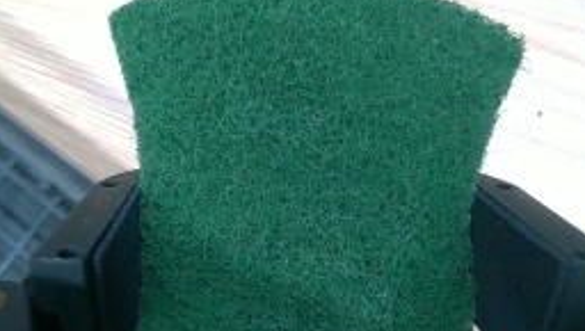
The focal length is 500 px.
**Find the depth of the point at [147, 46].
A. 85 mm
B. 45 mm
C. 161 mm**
A.

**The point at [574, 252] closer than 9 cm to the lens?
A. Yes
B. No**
A.

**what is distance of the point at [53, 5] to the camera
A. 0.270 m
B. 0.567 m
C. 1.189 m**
A.

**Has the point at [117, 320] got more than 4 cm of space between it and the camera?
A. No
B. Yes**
B.

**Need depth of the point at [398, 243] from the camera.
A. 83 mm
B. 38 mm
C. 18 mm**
A.

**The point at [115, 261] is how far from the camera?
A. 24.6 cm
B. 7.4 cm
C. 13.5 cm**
B.

